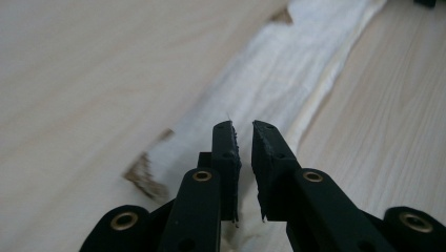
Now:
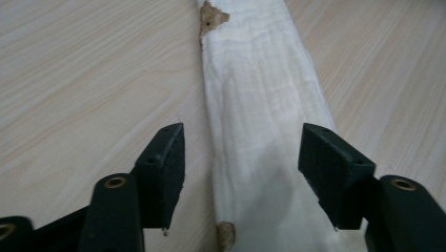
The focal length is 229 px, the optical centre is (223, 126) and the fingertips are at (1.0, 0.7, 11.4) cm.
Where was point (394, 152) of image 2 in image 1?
[334, 162]
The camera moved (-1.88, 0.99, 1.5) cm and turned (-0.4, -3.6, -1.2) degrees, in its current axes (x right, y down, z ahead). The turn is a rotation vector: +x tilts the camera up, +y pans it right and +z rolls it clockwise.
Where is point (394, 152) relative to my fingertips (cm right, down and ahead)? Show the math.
Same point in image 1: (334, 162)
Lens distortion: small
With the camera's turn undone = (334, 162) rotated by (0.4, 3.6, 1.2) degrees = (351, 164)
Parallax in x = 351 - 394 = -43 px
Pixels from centre = 351 - 223 = 128 px
Depth = (focal length * move right - pixels from centre * move ahead) / parallax = (229 * (-1.88) - 128 * 1.5) / (-43) = (-430.52 - 192) / (-43) = -622.52 / (-43) = 14.5 cm
Right of the camera ~ 11.0 cm
Down from the camera ~ 1.7 cm
Offset = (right, down, depth) - fingertips = (11.0, 1.7, 14.5) - (1.0, 0.7, 11.4) = (10.0, 1.0, 3.1) cm
Is that point where the fingertips would close? no
